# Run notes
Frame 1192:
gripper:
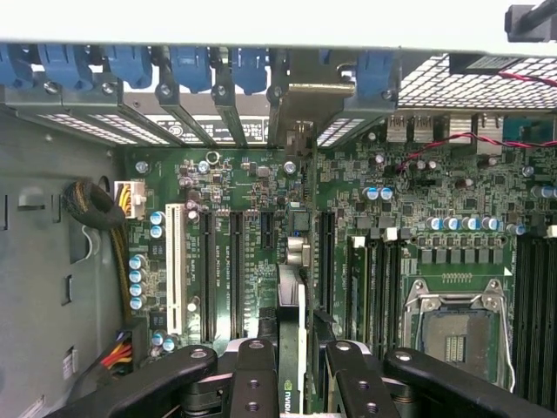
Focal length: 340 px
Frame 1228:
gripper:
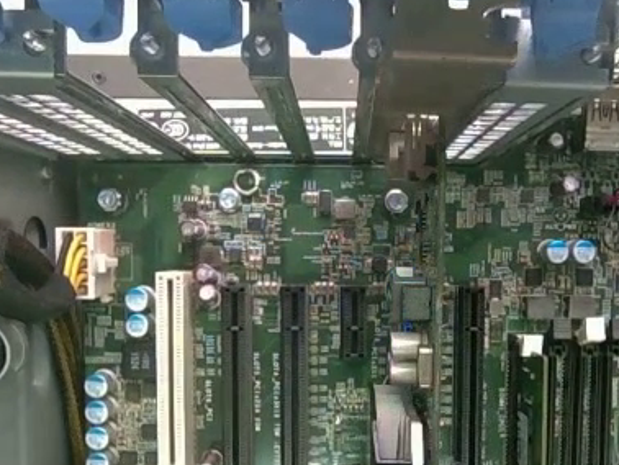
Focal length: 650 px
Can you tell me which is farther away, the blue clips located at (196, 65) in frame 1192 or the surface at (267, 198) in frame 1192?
the surface at (267, 198) in frame 1192

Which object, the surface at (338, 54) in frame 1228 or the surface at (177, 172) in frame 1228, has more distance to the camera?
the surface at (177, 172) in frame 1228

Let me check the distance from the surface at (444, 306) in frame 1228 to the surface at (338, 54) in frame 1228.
0.13 m

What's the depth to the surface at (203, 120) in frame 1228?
0.17 m

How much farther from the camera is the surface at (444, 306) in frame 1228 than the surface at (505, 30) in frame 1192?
0.14 m

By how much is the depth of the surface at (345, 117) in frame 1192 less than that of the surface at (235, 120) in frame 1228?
0.04 m

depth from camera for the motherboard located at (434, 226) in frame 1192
0.24 m

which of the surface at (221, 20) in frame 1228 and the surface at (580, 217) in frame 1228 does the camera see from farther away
the surface at (580, 217) in frame 1228

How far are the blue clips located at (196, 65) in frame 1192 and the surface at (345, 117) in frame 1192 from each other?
0.06 m

